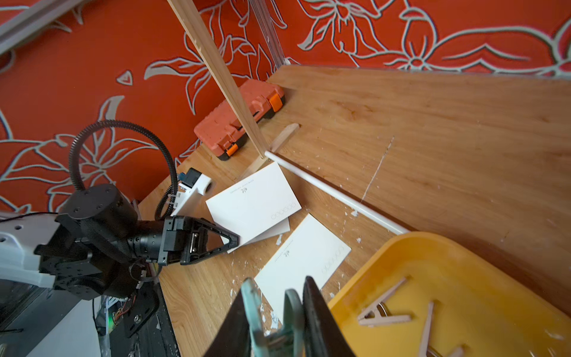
**Question:** whether the postcard at pixel 253,200 is farther from the viewer than the teal clothespin at pixel 252,306
(yes/no)
**Answer:** Yes

**Question:** What is the distance between the camera and the yellow tray at pixel 464,262, in inches? Number only.
**Answer:** 8.2

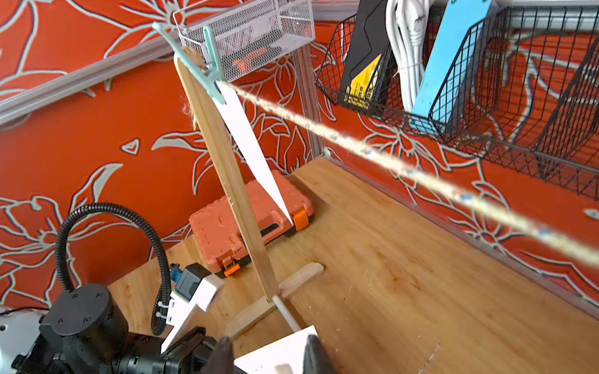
**Question:** whether the surface at 360,320 is farther from the viewer than the surface at 188,371
(yes/no)
**Answer:** Yes

**Question:** What is the distance between the camera and the surface at 477,165, in inches? Number only.
**Answer:** 22.7

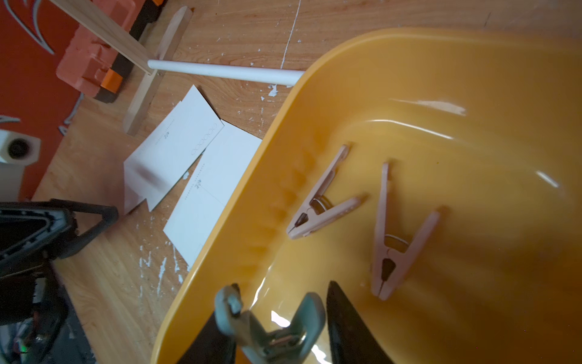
**Question:** whether the surface at 105,149 is farther from the viewer than the surface at 164,137
(yes/no)
**Answer:** Yes

**Question:** What is the distance between the camera and the surface at 295,231, in inches? Number only.
**Answer:** 6.1

